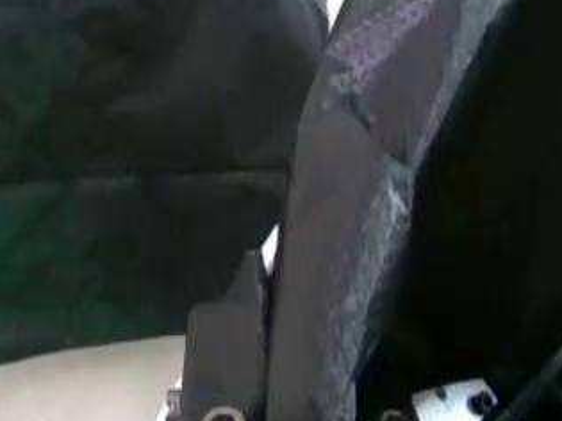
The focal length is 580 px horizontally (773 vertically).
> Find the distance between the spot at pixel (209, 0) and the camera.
around 447 millimetres
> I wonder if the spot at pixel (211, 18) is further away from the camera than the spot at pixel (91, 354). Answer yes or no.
no
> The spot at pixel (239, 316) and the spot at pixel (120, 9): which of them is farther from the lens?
the spot at pixel (120, 9)
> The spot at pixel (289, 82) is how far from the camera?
around 495 millimetres
